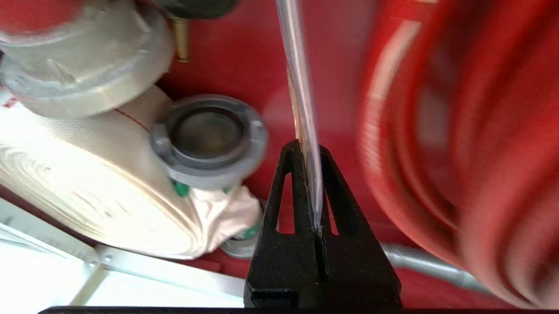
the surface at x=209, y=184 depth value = 0.254 m
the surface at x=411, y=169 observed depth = 0.199 m
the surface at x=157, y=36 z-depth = 0.184 m
